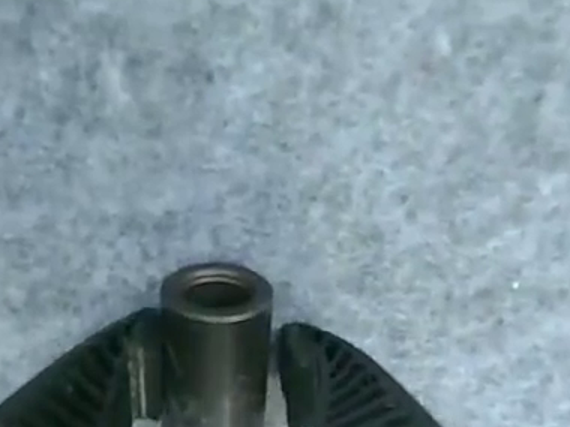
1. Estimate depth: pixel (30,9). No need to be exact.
9 centimeters
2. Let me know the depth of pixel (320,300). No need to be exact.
12 centimeters
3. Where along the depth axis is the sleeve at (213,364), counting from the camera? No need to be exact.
10 centimeters
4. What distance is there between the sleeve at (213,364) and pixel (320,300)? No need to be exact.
2 centimeters
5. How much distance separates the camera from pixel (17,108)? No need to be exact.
10 centimeters
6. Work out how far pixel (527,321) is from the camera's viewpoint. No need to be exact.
12 centimeters
